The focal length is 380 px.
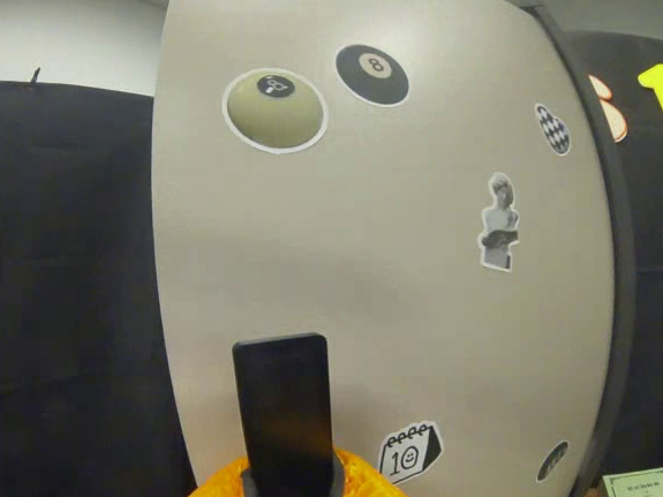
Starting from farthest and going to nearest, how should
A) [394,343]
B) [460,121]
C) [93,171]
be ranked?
1. [93,171]
2. [460,121]
3. [394,343]

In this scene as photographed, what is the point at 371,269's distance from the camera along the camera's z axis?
158 mm

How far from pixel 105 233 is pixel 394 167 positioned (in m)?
0.476

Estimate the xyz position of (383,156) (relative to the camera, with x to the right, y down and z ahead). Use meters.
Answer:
(0.025, -0.051, 0.171)

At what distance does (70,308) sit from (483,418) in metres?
0.487

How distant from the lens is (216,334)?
0.123 meters

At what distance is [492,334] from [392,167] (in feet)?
0.383

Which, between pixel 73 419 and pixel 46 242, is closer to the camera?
pixel 73 419

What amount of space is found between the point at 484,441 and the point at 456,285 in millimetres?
115

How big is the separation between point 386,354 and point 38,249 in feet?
1.570

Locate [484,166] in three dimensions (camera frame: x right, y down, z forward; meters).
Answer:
(0.089, -0.057, 0.198)

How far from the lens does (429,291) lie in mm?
170

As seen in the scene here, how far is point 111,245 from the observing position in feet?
1.570

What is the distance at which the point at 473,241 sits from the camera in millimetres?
188

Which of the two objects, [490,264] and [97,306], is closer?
[490,264]

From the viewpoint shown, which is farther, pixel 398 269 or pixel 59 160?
pixel 59 160

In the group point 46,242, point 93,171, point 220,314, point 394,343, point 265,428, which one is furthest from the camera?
point 93,171

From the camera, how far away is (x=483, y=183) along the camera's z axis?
0.196 meters

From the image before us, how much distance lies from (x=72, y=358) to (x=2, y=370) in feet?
0.329

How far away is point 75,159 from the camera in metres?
0.459

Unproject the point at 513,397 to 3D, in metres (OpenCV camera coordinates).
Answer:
(0.120, 0.102, 0.196)

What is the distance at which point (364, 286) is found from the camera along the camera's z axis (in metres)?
0.155

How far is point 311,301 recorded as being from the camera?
143 millimetres
